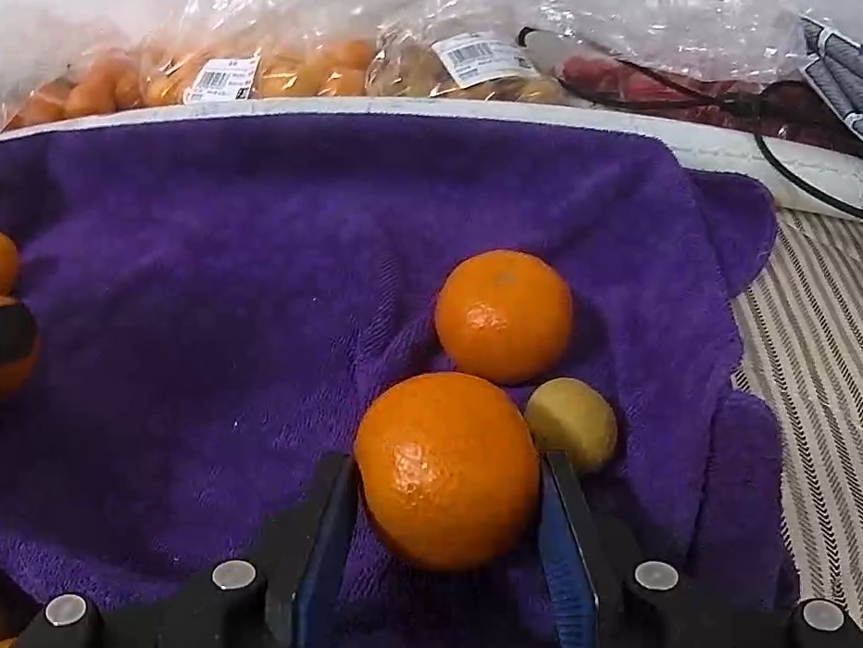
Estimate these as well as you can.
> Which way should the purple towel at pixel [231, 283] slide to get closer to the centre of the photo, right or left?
right
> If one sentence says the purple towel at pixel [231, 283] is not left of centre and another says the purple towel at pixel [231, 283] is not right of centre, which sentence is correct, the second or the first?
the second
